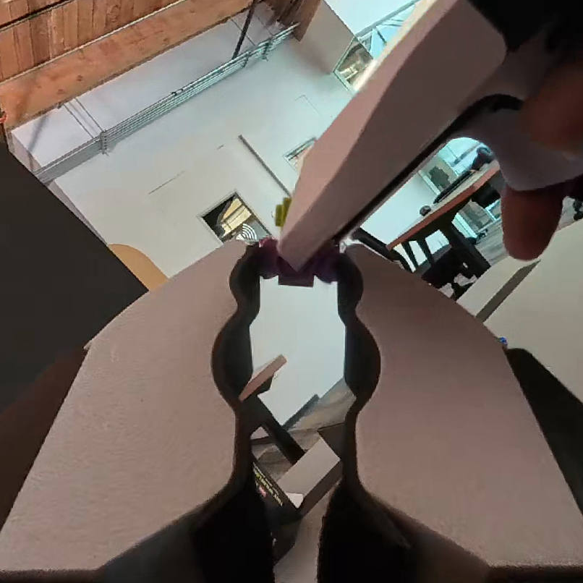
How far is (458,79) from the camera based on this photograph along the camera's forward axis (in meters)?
0.10

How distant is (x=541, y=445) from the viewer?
0.08 metres

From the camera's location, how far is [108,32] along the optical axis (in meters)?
4.81

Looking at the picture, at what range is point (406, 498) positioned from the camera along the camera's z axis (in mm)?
70

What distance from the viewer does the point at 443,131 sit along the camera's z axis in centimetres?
10.2

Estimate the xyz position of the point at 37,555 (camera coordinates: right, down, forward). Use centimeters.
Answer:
(-2.8, 2.9, 6.5)

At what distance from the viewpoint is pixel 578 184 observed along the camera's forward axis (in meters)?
0.15

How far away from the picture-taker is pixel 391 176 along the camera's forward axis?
10.5 cm

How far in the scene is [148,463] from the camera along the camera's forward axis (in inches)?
2.96

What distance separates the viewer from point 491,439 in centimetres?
7.7
